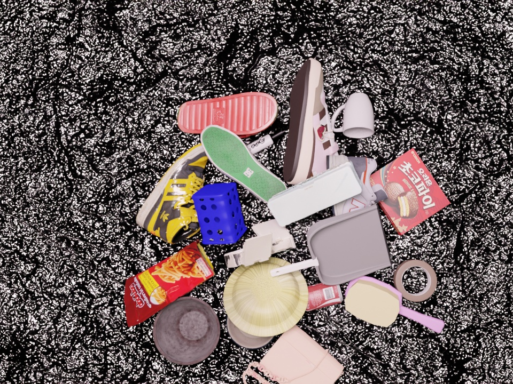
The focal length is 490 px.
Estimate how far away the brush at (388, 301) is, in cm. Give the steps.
Opposite edges: (345, 288), (442, 329)
Actual size parallel to the image plane ~ 23.4 cm
Size in the image = sqrt((442 - 345)**2 + (329 - 288)**2) = 105 px
Depth = focal length * actual size / size in the image = 490 * 23.4 / 105 = 109.2 cm
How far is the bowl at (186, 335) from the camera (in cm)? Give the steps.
Opposite edges: (186, 296), (186, 365)
Actual size parallel to the image plane ~ 15.2 cm
Size in the image = 365 - 296 = 69 px
Depth = focal length * actual size / size in the image = 490 * 15.2 / 69 = 107.9 cm
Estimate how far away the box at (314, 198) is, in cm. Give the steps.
Opposite edges: (272, 215), (358, 176)
Actual size parallel to the image plane ~ 19.8 cm
Size in the image = sqrt((358 - 272)**2 + (215 - 176)**2) = 94 px
Depth = focal length * actual size / size in the image = 490 * 19.8 / 94 = 103.2 cm
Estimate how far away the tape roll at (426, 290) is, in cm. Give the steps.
Opposite edges: (393, 280), (437, 280)
Actual size parallel to the image plane ~ 9.9 cm
Size in the image = 437 - 393 = 44 px
Depth = focal length * actual size / size in the image = 490 * 9.9 / 44 = 110.2 cm
